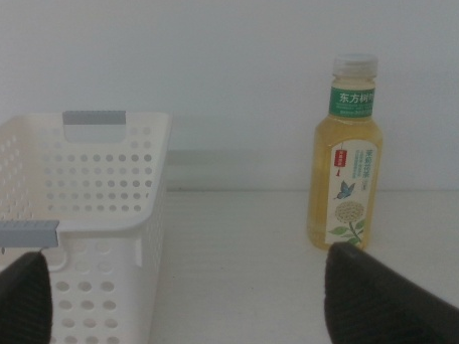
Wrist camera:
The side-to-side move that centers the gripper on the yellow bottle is 16.8 cm to the right.
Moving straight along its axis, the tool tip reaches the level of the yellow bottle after 32.6 cm.
